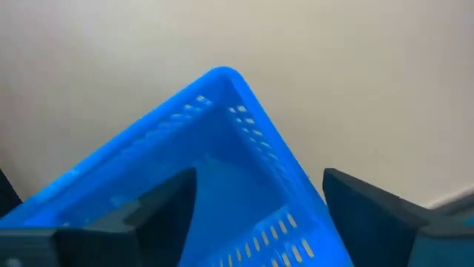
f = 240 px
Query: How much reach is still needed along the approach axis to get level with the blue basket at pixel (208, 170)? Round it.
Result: 4 centimeters.
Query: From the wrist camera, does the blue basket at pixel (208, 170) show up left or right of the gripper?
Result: Left.
